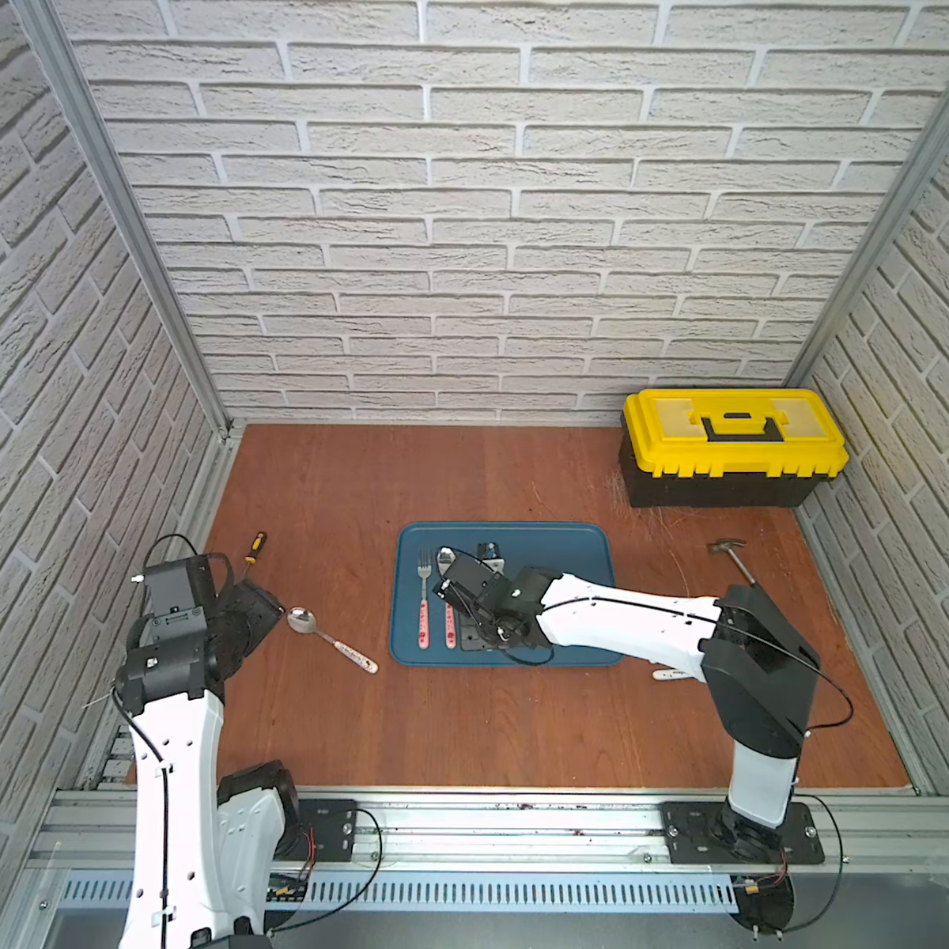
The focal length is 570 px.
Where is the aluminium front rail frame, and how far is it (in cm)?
(490, 869), 73.9 cm
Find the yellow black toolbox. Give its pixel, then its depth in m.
(677, 447), 0.976 m
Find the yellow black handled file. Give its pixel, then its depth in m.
(260, 537), 1.035 m
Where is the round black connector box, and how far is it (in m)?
(763, 901), 0.721 m
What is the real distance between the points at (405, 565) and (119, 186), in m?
0.737
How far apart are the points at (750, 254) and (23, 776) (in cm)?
130.6
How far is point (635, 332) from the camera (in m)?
1.095
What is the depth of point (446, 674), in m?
0.890
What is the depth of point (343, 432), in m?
1.227
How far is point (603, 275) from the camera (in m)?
0.999
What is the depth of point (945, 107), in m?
0.778
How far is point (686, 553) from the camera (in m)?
1.045
